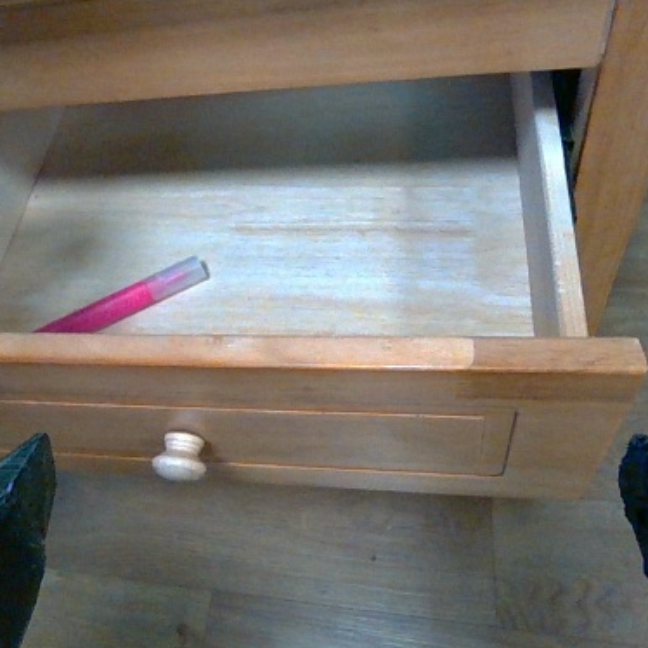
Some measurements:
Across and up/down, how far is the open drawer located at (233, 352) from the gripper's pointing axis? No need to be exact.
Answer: left by 21 mm, down by 77 mm
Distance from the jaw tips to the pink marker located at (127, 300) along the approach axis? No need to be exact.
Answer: about 278 mm
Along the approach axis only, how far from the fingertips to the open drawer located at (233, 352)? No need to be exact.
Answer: about 137 mm
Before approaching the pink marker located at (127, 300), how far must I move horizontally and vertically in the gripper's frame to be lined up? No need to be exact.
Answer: left by 92 mm, down by 137 mm
